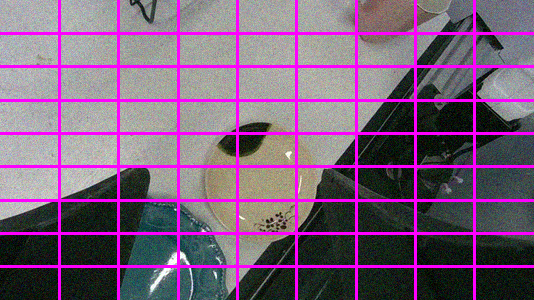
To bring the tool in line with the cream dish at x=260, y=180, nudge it right.
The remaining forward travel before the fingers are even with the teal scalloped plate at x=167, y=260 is 2.5 centimeters.
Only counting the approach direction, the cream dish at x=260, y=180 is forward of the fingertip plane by 12.5 centimeters.
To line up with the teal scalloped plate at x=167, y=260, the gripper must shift left.
